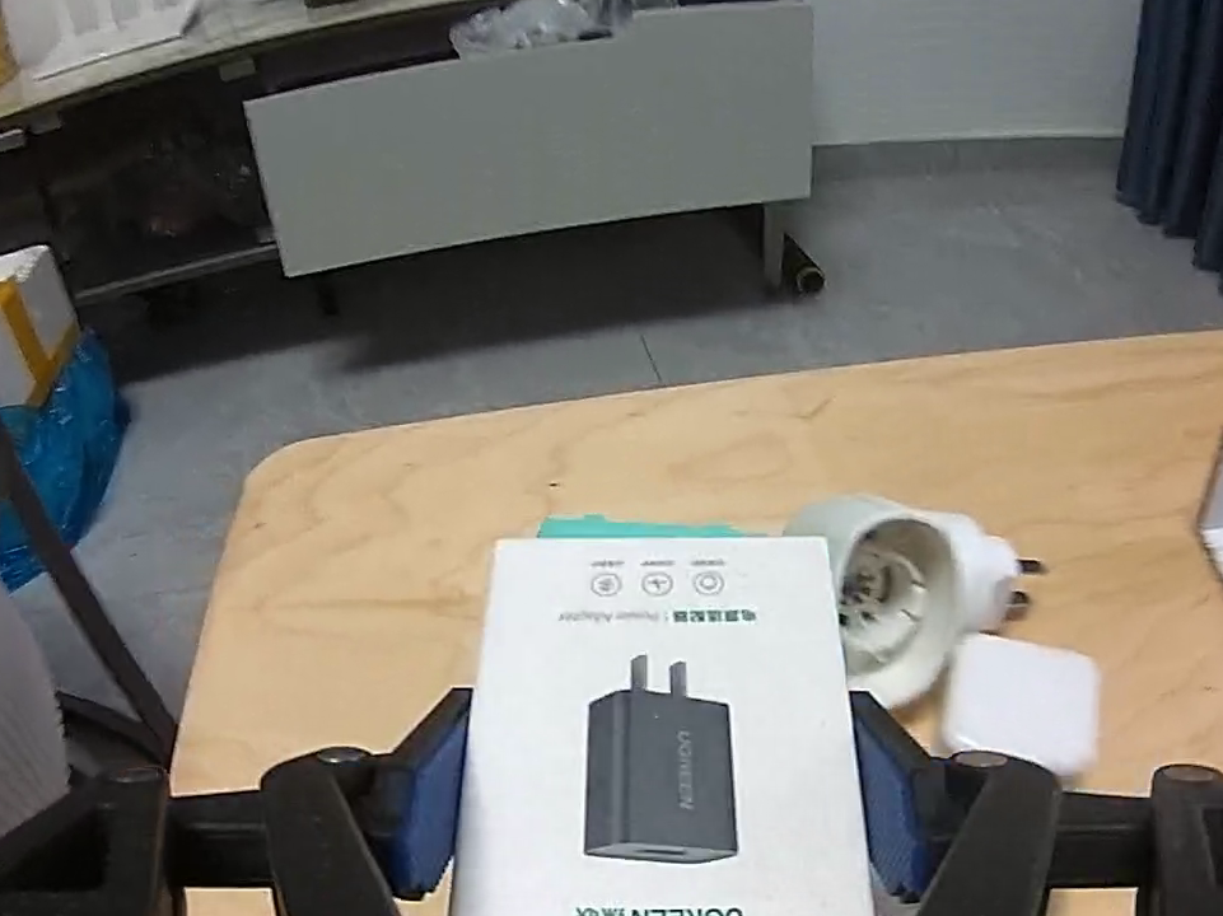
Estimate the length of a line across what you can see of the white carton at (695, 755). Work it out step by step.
Real size ≈ 5.2 cm
Endpoints: (466, 758), (854, 754)
Apparent size = sqrt((854 - 466)^2 + (758 - 754)^2) = 388 px
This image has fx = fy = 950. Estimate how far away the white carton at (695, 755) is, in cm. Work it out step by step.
Distance = focal length * real size / apparent size = 950 * 5.2 / 388 = 12.7 cm
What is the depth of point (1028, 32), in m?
1.408
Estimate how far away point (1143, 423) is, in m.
0.364
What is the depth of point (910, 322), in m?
1.188
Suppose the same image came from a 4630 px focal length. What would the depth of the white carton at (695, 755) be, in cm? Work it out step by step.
Distance = focal length * real size / apparent size = 4630 * 5.2 / 388 = 62.1 cm
